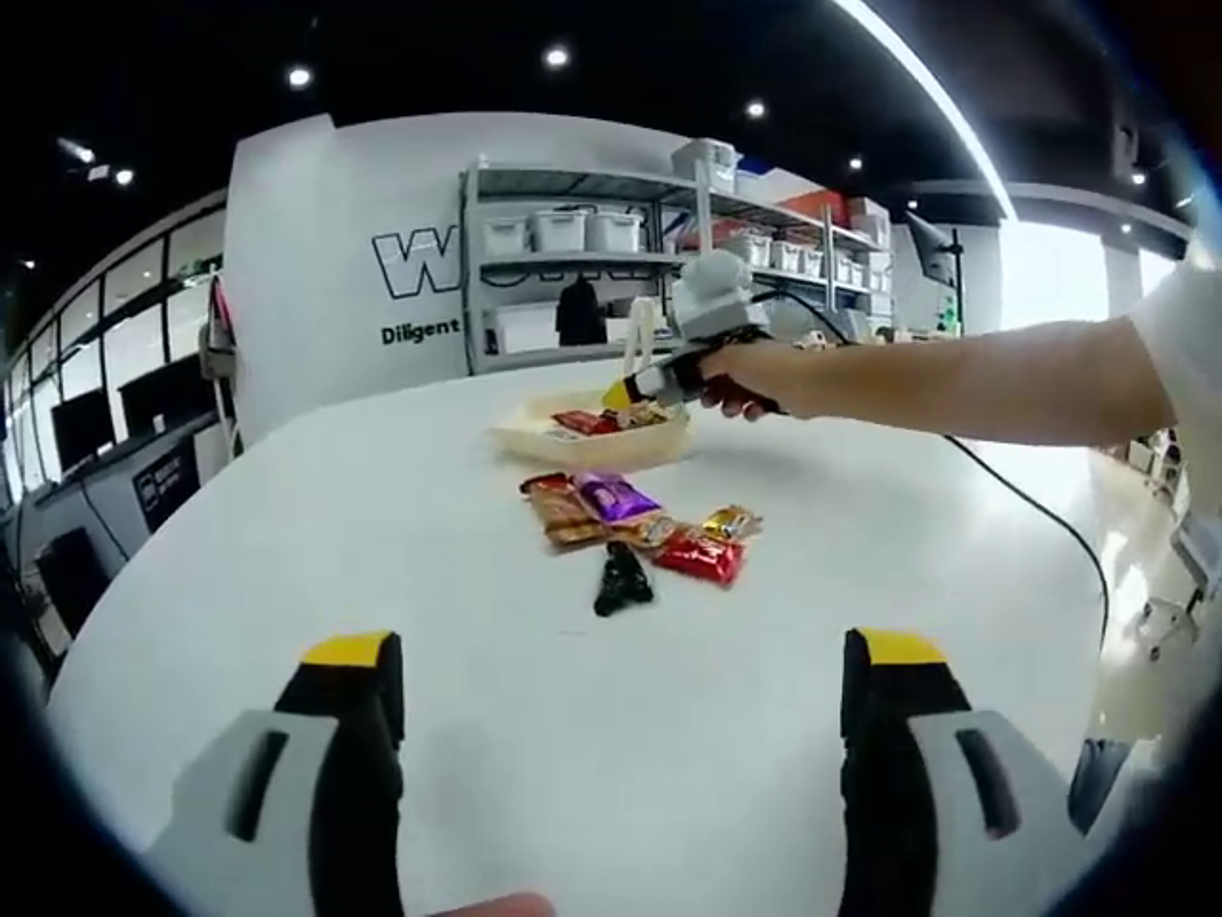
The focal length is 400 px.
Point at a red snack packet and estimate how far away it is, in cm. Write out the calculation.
Pixel: (690, 553)
Endpoints: (664, 543), (739, 567)
Apparent size = √((739 - 664)² + (567 - 543)²) = 79 px
True size ≈ 4.3 cm
Depth = focal length · true size / apparent size = 400 · 4.3 / 79 = 21.8 cm
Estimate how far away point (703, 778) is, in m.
0.10
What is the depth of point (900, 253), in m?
3.71
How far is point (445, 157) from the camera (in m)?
1.94
